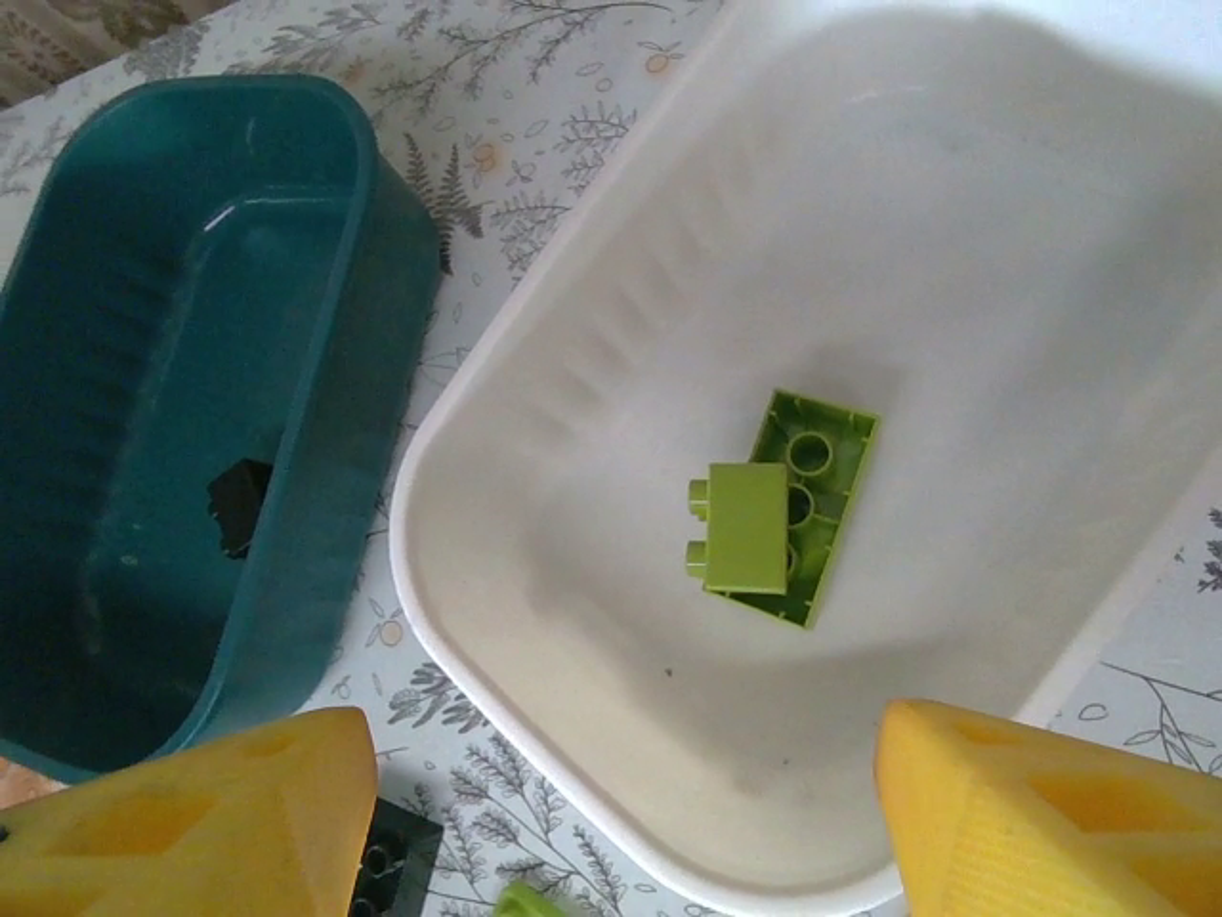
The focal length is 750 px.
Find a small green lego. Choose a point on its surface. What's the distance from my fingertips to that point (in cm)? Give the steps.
Where the fingertips would meet: pixel (626, 742), depth ≈ 9.3 cm
Small green lego: pixel (739, 501), depth ≈ 18.5 cm
Ahead = object depth − fingertip depth = 18.5 − 9.3 = 9.2 cm
Right of the fingertips ≈ 2.9 cm
Down from the fingertips ≈ -2.5 cm
Distance = √(ahead² + right² + down²) = √(9.2² + 2.9² + (-2.5)²) = 10.0 cm
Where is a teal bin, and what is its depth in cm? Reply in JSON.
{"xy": [222, 285], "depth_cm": 33.8}
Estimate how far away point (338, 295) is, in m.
0.230
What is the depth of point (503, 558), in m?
0.241
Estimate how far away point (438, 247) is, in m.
0.292
